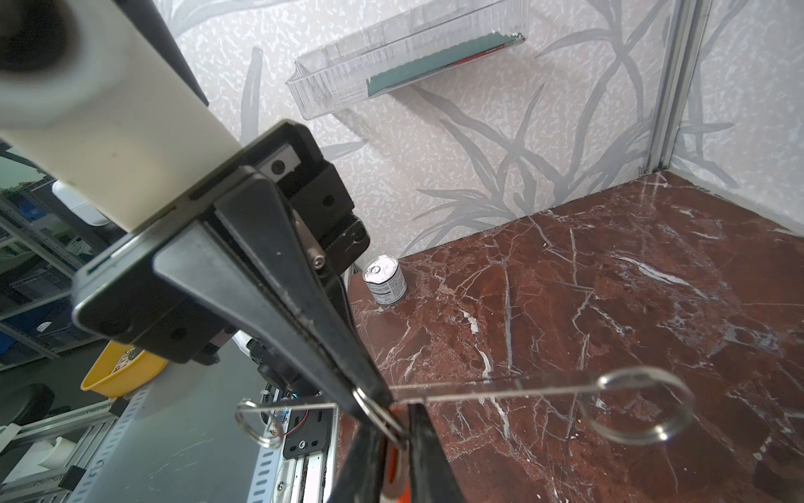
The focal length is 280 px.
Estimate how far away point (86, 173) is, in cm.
8.7
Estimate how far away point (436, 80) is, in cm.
52.8
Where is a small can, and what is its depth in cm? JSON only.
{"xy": [383, 278], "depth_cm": 54.0}
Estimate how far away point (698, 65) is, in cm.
50.0
